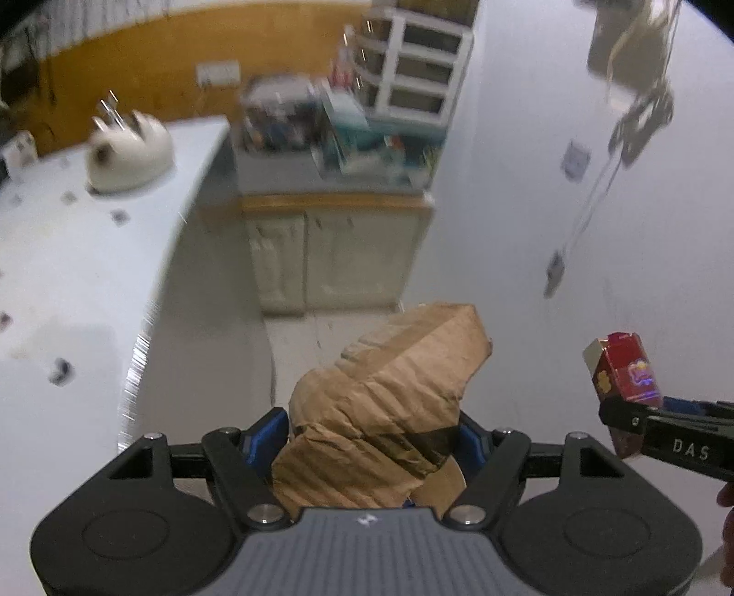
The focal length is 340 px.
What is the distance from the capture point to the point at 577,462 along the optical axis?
0.072 m

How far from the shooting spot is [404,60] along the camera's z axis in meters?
0.630

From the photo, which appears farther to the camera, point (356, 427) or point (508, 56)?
point (508, 56)

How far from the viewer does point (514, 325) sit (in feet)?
2.088

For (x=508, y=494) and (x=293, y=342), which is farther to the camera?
(x=293, y=342)

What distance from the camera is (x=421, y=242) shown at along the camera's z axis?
1077 millimetres

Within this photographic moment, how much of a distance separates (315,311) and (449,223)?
62.1 centimetres

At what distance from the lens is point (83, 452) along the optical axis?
0.646 feet

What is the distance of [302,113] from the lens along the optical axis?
0.871 meters

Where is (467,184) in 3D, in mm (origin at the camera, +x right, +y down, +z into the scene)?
(250, -369, 761)

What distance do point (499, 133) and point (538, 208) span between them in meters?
0.216

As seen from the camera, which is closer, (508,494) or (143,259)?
(508,494)

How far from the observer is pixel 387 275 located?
3.927ft

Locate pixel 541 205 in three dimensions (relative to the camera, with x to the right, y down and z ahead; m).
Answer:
(0.311, -0.229, 0.521)

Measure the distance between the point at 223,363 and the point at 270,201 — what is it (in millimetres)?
517

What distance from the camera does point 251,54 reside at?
0.908 metres

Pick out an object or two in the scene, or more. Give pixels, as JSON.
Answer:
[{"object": "white counter", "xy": [69, 275]}]

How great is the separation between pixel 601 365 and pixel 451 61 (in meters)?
0.836
